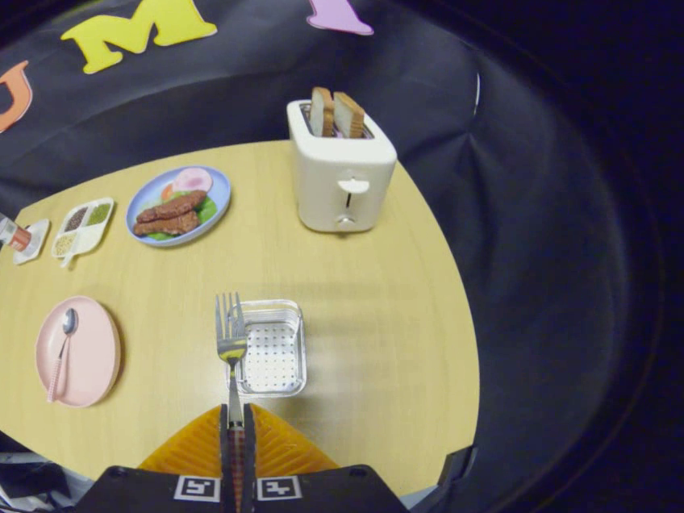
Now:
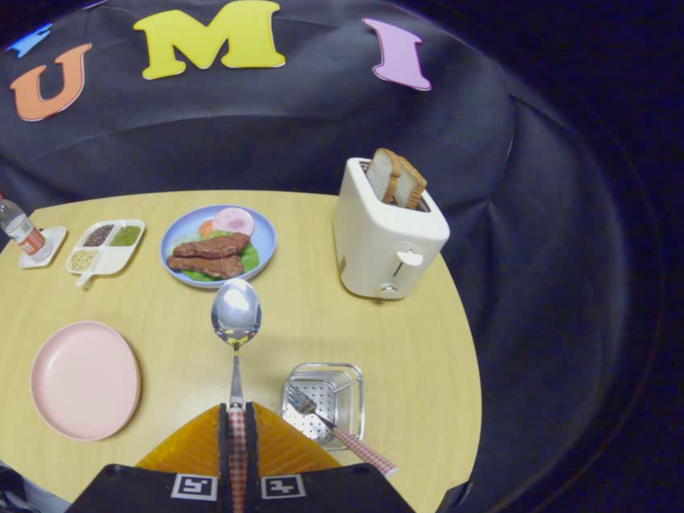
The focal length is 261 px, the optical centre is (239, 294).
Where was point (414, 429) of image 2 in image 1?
[397, 372]
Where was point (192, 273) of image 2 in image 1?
[155, 234]
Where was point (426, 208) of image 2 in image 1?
[370, 136]
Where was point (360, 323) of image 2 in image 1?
[324, 260]
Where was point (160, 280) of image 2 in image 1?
[131, 247]
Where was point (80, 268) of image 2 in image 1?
[63, 251]
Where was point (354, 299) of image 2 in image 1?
[316, 236]
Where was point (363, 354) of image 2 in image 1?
[330, 291]
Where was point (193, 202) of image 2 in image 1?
[156, 171]
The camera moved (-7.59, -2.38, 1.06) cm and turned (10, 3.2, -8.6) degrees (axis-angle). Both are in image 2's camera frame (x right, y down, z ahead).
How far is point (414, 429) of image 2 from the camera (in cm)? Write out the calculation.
Same point in image 1: (397, 372)
Lens distortion: too large to triangulate
Estimated depth ≈ 24.2 cm
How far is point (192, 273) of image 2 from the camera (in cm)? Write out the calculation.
Same point in image 1: (155, 234)
Lens distortion: too large to triangulate
Estimated depth ≈ 41.5 cm
